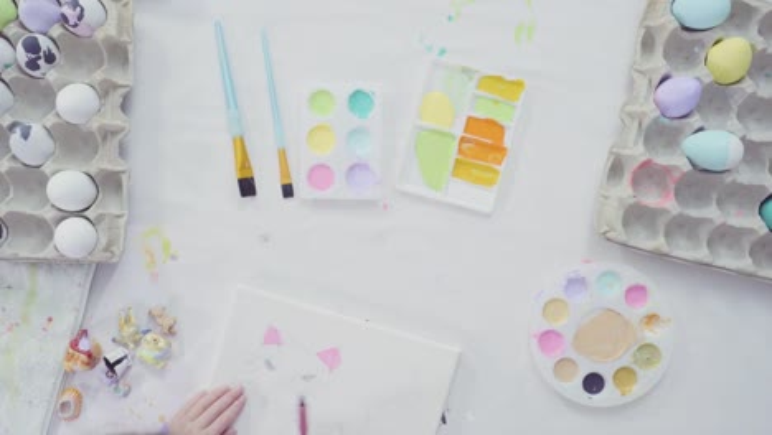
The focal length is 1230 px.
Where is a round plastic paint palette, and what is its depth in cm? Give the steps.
Location: (601, 335)
Endpoints: (563, 275), (640, 396)
Size in pixels = √((640 - 563)² + (396 - 275)²) = 143 px
True size ≈ 15.2 cm
Distance from the camera = focal length × true size / size in pixels = 1230 × 15.2 / 143 = 130.7 cm
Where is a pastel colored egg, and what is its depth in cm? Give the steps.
Location: (713, 150)
Endpoints: (682, 147), (743, 152)
Size in pixels = √((743 - 682)² + (152 - 147)²) = 61 px
True size ≈ 6.1 cm
Distance from the camera = focal length × true size / size in pixels = 1230 × 6.1 / 61 = 123.0 cm
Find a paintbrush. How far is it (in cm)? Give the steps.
Location: (235, 121)
Endpoints: (216, 22), (248, 195)
Size in pixels = √((248 - 216)² + (195 - 22)²) = 176 px
True size ≈ 18.6 cm
Distance from the camera = focal length × true size / size in pixels = 1230 × 18.6 / 176 = 130.0 cm
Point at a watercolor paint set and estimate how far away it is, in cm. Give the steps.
Location: (462, 135)
Endpoints: (444, 201), (480, 71)
Size in pixels = √((480 - 444)² + (201 - 71)²) = 135 px
True size ≈ 14.3 cm
Distance from the camera = focal length × true size / size in pixels = 1230 × 14.3 / 135 = 130.3 cm
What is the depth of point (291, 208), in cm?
131.1
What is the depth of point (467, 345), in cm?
131.0
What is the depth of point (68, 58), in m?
1.272
